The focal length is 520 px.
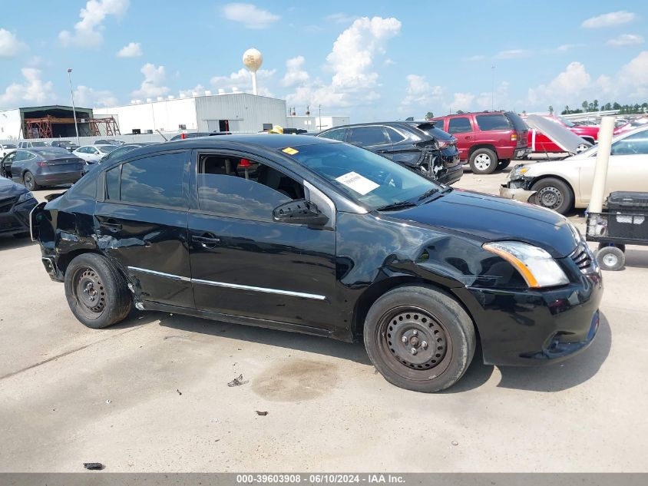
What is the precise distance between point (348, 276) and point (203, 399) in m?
1.30

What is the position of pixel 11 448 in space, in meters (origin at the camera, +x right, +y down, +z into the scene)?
(-1.87, 1.23, 3.13)

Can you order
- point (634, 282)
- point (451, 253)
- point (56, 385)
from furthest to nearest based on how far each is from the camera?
point (634, 282) > point (56, 385) > point (451, 253)

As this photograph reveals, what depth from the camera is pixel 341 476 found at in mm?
2713

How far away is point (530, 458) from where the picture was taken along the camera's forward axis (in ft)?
9.03

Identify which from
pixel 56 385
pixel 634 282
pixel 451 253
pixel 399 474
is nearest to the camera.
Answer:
pixel 399 474

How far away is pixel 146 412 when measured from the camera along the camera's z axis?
136 inches

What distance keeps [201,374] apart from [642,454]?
9.37 feet

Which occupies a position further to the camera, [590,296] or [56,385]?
[56,385]

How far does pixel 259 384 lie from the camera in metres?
3.73

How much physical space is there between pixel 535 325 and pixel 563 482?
0.89 metres

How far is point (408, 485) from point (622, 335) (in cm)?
255

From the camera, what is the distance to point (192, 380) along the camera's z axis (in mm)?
3856

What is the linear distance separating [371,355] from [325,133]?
945 centimetres

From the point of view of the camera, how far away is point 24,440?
321 cm

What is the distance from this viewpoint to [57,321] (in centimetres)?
527

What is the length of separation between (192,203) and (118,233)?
2.80 feet

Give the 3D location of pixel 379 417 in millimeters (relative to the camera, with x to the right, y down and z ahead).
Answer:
(342, 1073, 3224)

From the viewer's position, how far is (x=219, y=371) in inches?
156

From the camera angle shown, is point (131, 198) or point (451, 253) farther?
point (131, 198)

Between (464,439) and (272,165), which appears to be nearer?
(464,439)

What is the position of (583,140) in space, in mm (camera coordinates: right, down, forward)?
(4763, -1877, 9629)

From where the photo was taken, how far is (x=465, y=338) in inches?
127
